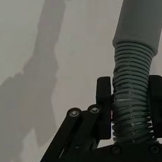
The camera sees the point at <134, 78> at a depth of 15.5 cm.
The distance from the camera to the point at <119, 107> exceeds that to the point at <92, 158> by 3.8 cm.
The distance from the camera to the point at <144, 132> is 15.0 cm.
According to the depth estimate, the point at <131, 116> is 15.2 cm from the camera.
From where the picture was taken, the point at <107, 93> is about 15.9 cm away.
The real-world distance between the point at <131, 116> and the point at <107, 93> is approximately 1.9 cm.
